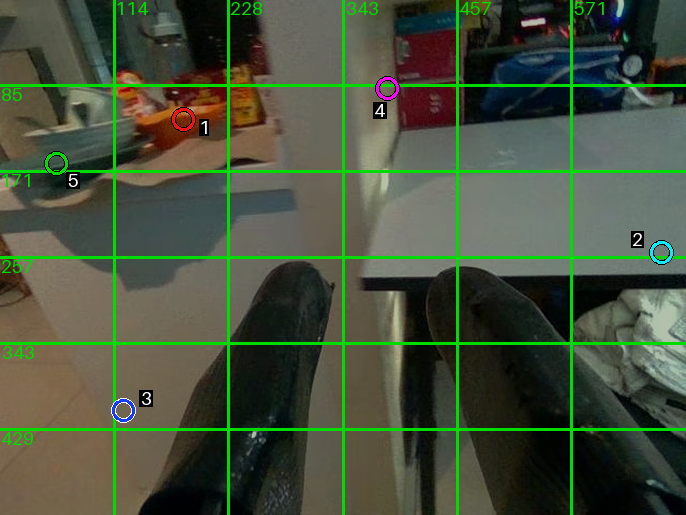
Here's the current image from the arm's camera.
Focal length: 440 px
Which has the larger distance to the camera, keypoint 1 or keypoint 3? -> Keypoint 3.
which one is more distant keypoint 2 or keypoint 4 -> Keypoint 4.
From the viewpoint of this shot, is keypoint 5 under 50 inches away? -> Yes.
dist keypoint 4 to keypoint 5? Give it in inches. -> 21.6 inches.
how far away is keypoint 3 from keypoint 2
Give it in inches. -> 35.2 inches.
